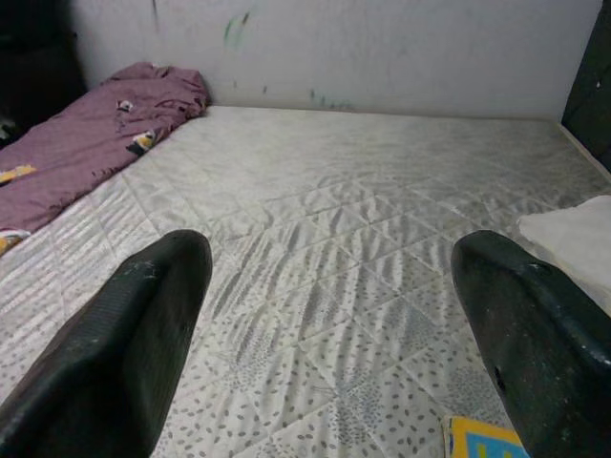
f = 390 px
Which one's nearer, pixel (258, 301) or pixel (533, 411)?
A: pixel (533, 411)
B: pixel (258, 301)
A
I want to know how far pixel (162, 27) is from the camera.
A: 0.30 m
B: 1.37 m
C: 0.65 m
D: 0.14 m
B
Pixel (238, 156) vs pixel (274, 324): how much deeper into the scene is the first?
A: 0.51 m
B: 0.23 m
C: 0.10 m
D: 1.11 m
A
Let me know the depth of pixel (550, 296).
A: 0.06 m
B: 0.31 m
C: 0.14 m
A
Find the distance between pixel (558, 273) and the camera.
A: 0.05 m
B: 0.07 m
B
